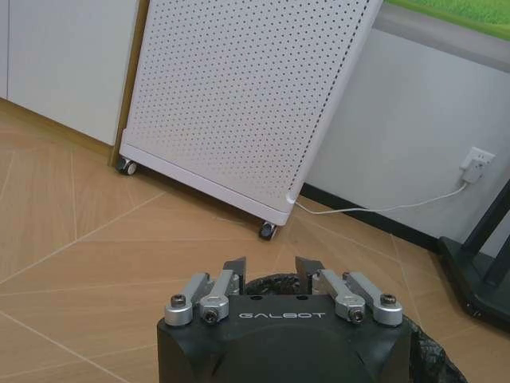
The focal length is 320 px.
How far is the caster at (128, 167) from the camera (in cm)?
97.7
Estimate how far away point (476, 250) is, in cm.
114.0
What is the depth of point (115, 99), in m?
0.91
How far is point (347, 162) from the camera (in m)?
1.28
